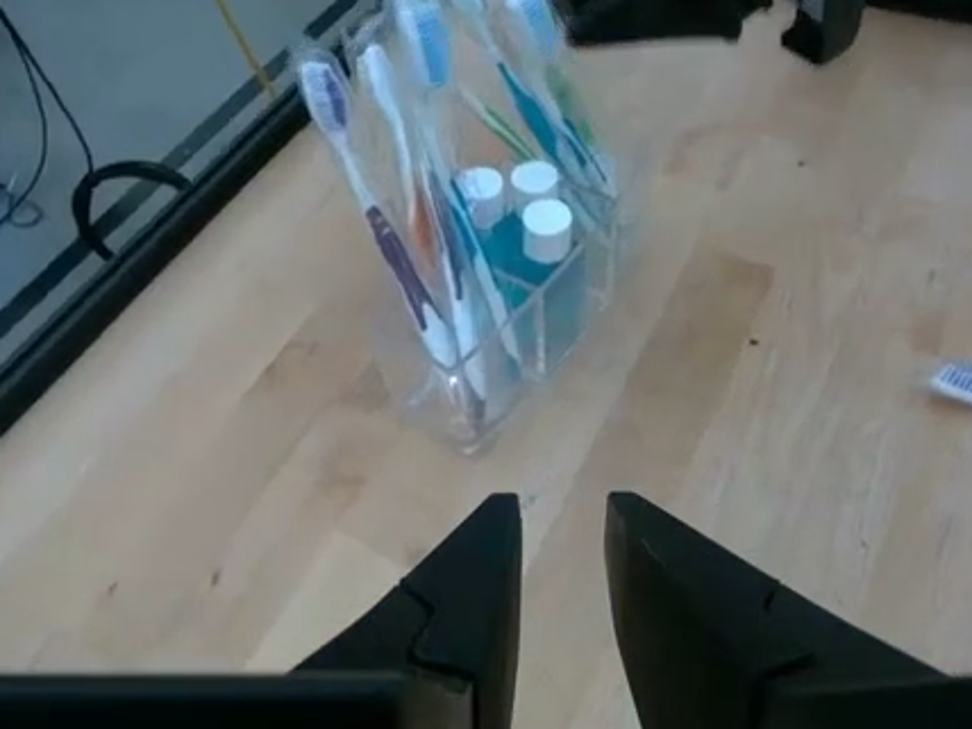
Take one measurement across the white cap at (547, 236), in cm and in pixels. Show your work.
Real size ≈ 2.8 cm
Opposite edges: (547, 200), (547, 262)
Apparent size = 262 − 200 = 62 px
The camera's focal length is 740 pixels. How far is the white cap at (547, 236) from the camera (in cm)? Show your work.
Depth = focal length × real size / apparent size = 740 × 2.8 / 62 = 33.4 cm
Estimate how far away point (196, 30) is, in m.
2.195
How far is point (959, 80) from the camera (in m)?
0.495
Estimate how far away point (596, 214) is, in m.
0.366
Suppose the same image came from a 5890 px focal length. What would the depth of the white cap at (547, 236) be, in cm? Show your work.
Depth = focal length × real size / apparent size = 5890 × 2.8 / 62 = 266.0 cm
